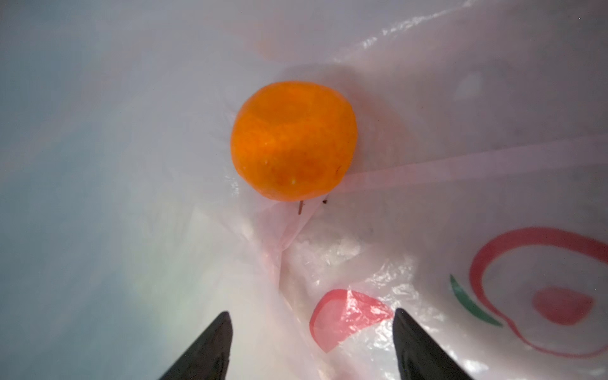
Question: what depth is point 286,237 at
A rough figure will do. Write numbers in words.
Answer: sixteen centimetres

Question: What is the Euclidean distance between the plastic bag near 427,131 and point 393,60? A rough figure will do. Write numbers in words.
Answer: four centimetres

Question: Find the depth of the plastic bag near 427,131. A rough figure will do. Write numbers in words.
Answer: ten centimetres

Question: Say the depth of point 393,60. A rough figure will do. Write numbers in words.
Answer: eleven centimetres

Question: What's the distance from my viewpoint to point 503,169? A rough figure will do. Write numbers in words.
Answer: nine centimetres

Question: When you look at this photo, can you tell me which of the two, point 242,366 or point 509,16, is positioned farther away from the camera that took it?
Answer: point 242,366

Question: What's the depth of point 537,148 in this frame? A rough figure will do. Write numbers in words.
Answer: eight centimetres

